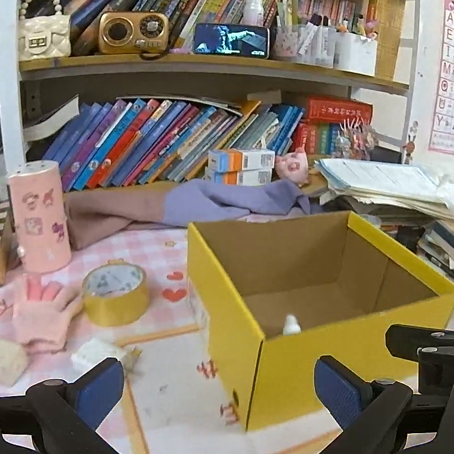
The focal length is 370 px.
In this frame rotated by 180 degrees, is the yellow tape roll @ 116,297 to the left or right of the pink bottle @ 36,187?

left

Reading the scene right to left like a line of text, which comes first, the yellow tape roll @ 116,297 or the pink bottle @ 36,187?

the yellow tape roll

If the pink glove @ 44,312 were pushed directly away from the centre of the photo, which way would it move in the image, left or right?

left

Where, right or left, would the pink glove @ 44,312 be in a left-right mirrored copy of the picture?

right

